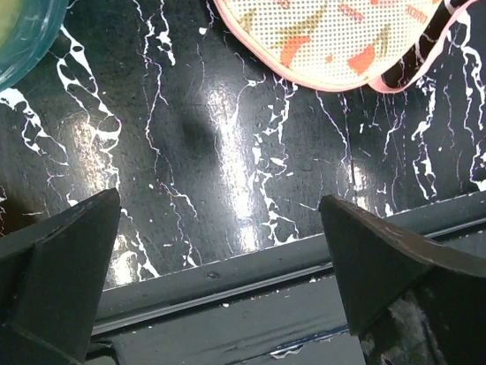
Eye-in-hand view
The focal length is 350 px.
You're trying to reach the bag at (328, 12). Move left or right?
right

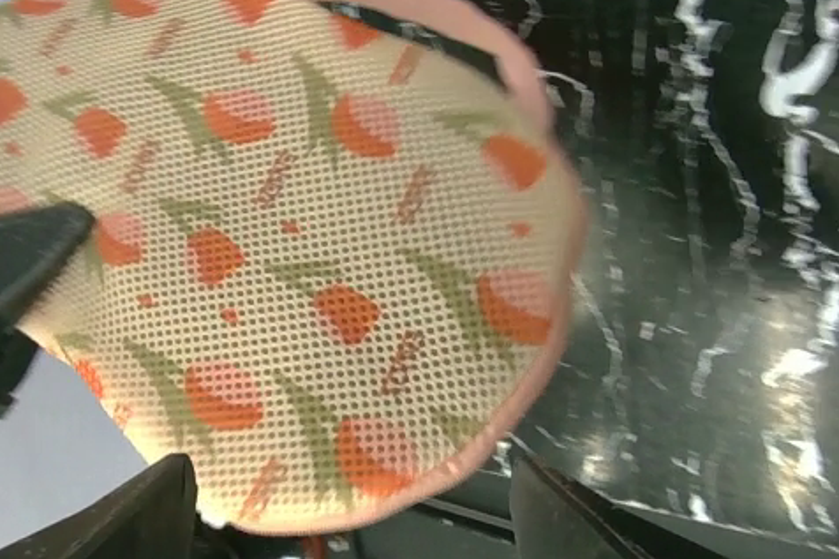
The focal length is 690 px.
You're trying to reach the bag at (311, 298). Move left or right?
left

